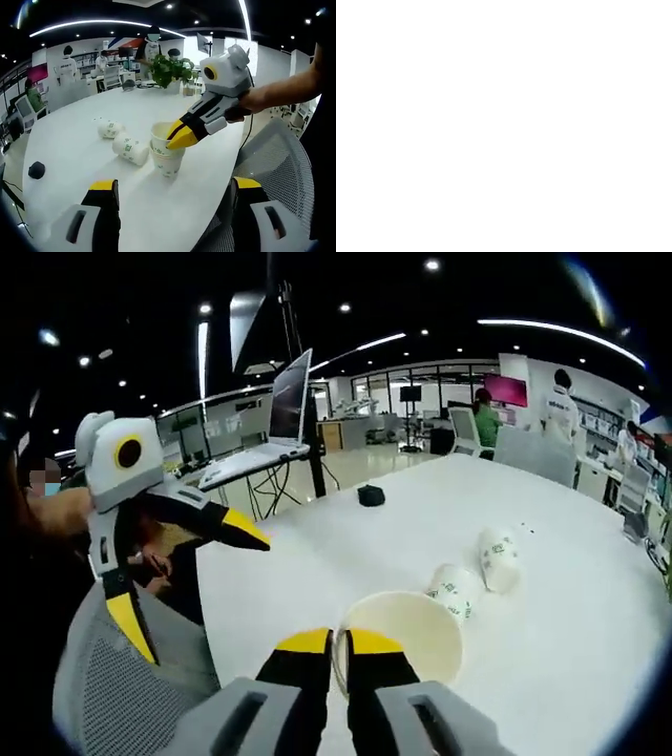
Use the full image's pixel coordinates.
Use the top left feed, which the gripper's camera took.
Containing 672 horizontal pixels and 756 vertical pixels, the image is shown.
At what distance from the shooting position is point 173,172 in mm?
246

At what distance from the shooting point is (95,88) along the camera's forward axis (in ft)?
7.58

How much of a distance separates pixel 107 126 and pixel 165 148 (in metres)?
0.26

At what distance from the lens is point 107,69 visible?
2.41 m

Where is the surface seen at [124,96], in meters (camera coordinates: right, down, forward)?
(-0.333, -0.220, 0.843)

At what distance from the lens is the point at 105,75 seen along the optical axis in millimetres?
2424

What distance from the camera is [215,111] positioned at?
0.17m

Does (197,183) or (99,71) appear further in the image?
(99,71)

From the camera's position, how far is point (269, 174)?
184 mm

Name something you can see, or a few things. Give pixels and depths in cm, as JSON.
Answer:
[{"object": "nested paper cups", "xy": [167, 152], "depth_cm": 20.4}]

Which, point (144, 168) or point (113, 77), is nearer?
point (144, 168)

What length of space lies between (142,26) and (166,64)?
5.14 meters

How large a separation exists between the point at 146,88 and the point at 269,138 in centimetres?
102.1

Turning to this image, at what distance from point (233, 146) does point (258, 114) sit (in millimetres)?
3068

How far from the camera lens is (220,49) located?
4306 millimetres

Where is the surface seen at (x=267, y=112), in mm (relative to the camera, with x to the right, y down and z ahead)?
(2957, -395, 2646)

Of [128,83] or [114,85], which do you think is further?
[114,85]

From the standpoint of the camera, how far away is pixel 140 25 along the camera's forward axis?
3424 mm
